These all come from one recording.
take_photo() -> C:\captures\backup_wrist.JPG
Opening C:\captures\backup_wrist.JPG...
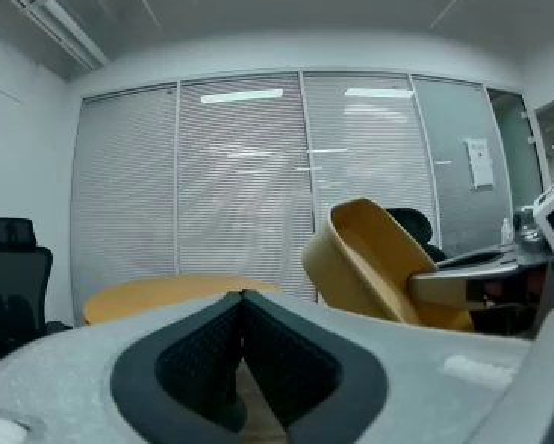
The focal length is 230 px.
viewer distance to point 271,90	5.7 ft
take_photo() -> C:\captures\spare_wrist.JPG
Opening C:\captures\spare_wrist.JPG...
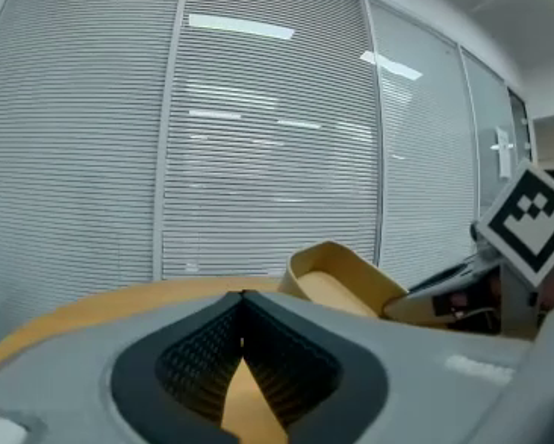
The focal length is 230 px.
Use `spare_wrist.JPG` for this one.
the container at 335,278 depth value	0.9 ft
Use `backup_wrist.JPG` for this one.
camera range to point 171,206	5.6 ft
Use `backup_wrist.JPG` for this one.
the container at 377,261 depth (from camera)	0.8 ft
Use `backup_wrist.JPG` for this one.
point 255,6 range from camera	5.6 ft
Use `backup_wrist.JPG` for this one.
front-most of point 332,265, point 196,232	point 332,265
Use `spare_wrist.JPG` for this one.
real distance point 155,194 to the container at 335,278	2.6 ft
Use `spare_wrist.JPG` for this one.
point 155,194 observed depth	2.7 ft
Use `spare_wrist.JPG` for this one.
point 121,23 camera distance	2.1 ft
